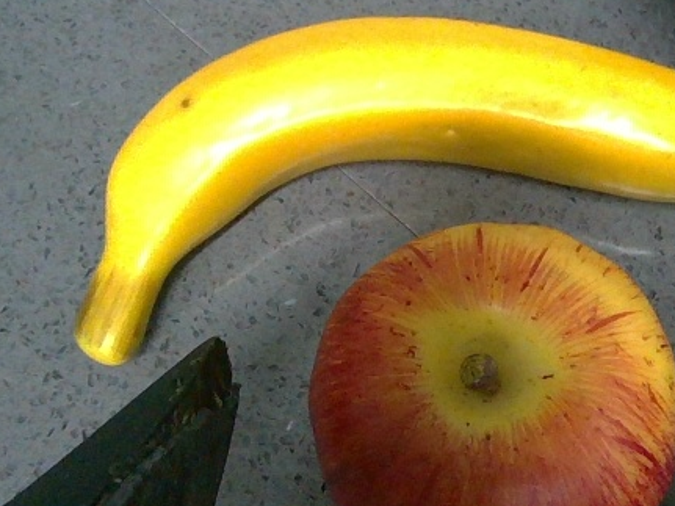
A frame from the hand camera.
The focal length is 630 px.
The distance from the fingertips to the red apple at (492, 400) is 11 mm.
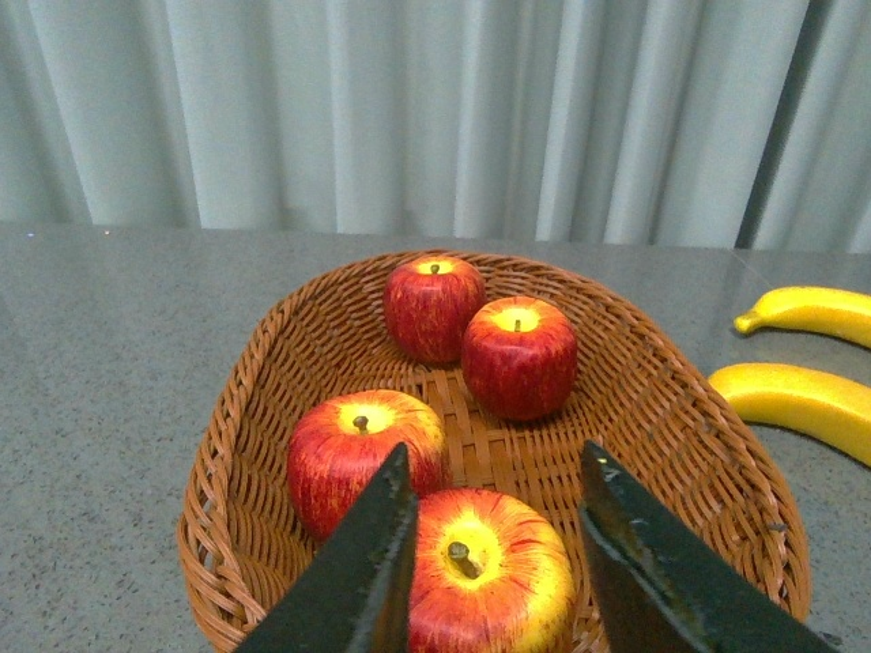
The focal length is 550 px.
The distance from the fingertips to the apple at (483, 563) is 89 mm.
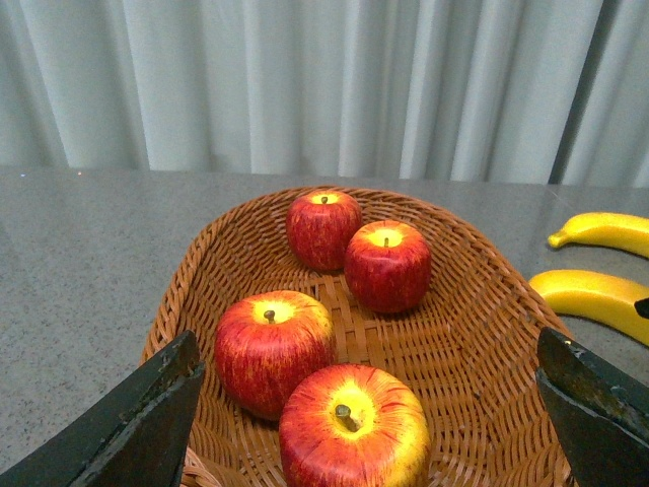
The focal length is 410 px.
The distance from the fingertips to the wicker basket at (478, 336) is 216 mm.
